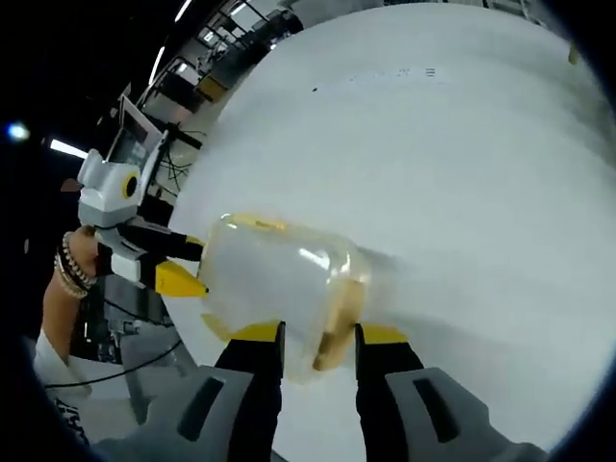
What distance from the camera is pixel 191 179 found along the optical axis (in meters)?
0.55

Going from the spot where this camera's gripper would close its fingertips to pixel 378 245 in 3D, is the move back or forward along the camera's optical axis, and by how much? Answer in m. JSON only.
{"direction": "forward", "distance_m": 0.058}

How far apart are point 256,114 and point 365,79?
0.918 feet

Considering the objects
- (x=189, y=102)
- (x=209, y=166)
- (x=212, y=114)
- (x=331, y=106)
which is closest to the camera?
(x=331, y=106)

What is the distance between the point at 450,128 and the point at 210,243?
303 mm

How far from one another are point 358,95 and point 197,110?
6097 millimetres

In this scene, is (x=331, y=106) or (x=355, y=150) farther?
(x=331, y=106)

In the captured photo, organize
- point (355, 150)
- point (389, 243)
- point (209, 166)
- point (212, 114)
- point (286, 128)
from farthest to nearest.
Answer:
point (212, 114), point (209, 166), point (286, 128), point (355, 150), point (389, 243)

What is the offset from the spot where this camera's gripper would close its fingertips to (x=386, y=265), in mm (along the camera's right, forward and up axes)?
(52, 49, 27)

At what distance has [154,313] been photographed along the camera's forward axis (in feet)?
3.84

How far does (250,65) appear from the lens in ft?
11.60

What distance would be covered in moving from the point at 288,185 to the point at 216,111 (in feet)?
14.96

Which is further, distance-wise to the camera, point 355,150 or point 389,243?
point 355,150

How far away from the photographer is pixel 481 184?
0.14 meters

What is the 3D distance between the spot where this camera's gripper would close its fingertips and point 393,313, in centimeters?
6.7

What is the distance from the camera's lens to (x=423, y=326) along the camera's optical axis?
0.469 feet

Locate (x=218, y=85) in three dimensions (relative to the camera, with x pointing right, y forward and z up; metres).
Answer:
(-2.334, 3.457, 3.540)

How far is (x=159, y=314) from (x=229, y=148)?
61.10 inches

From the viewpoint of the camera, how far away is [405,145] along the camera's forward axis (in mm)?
195

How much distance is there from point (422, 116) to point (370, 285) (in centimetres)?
20.3

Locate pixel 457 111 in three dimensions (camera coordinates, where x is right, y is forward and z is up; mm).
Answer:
(167, 165, 146)

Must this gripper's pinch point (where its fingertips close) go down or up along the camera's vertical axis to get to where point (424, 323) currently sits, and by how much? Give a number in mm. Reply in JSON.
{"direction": "down", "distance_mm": 20}

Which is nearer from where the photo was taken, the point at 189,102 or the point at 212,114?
the point at 212,114

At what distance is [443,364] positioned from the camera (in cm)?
12.1

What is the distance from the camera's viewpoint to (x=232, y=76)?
349.6cm

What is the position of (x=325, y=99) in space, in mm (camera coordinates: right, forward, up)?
(16, 292, 229)

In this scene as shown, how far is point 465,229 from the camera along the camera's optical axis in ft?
0.47
